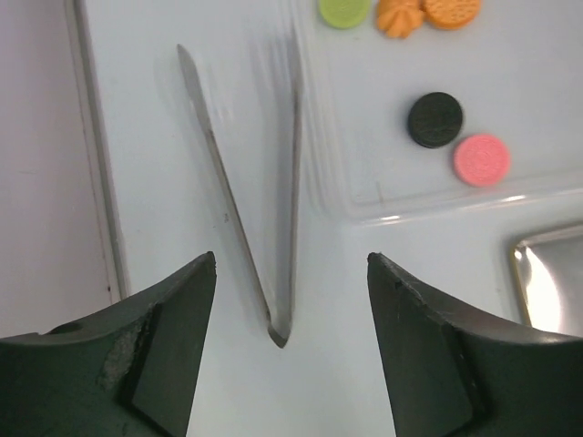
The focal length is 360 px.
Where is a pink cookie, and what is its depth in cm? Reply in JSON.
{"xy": [483, 157], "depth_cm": 29.2}
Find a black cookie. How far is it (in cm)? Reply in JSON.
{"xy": [435, 116], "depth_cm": 29.3}
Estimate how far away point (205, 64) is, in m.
0.34
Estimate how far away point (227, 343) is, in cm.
31.6
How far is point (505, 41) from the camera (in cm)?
30.4
